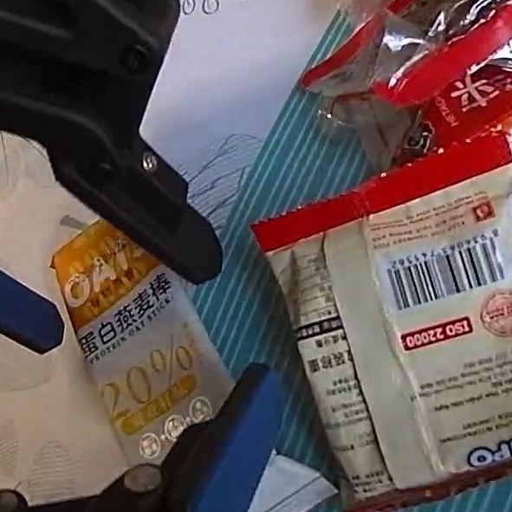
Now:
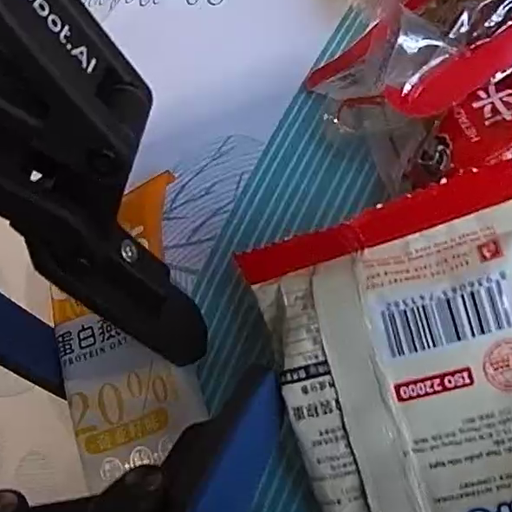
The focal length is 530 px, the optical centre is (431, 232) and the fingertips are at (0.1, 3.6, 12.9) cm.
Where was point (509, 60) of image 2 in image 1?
[483, 53]
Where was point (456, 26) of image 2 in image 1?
[434, 25]
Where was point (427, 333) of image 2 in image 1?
[430, 287]
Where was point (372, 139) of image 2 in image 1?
[362, 131]
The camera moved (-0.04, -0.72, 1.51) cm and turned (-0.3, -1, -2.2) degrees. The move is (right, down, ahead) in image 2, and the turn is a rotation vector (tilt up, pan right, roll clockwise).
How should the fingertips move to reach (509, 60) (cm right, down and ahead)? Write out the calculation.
Same point in image 1: (483, 53)
Lens distortion: small
Without the rotation = (483, 53) rotated by (0.3, 1, 2.2) degrees = (499, 52)
Disparity in x = 499 - 509 = -10 px
Pixels from centre = 499 - 431 = 68 px
Depth = (focal length * move right - pixels from centre * move ahead) / disparity = (530 * (-0.04) - 68 * 1.51) / (-10) = (-21.2 - 102.68) / (-10) = -123.88 / (-10) = 12.4 cm
Right of the camera: about 1.9 cm
Down from the camera: about -4.2 cm
From the fingertips = (right, down, depth) - fingertips = (1.9, -4.2, 12.4) - (0.1, 3.6, 12.9) = (1.8, -7.8, -0.5) cm
Is that point where the fingertips would close? no
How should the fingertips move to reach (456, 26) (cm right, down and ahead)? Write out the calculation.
Same point in image 1: (434, 25)
Lens distortion: too large to triangulate
Depth by eye: about 12.2 cm
Right of the camera: about 0.6 cm
Down from the camera: about -5.0 cm
From the fingertips = (right, down, depth) - fingertips = (0.6, -5.0, 12.2) - (0.1, 3.6, 12.9) = (0.5, -8.6, -0.7) cm
Is that point where the fingertips would close? no
